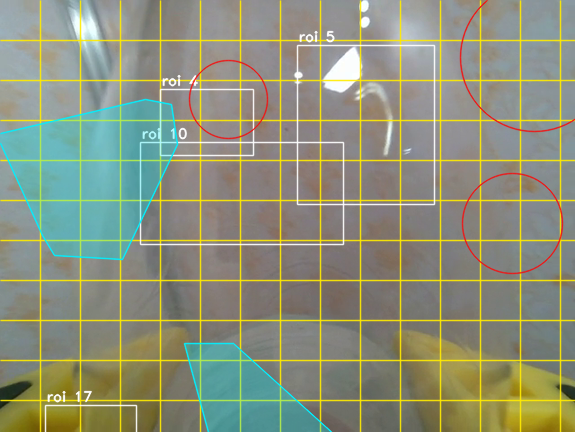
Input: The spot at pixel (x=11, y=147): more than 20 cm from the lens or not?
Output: yes
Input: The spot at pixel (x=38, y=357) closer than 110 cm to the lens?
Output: yes
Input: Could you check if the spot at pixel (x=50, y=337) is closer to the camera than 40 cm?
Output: no
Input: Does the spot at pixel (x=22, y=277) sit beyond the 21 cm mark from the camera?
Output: yes
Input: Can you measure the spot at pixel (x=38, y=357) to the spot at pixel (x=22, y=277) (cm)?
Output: 13.6 cm
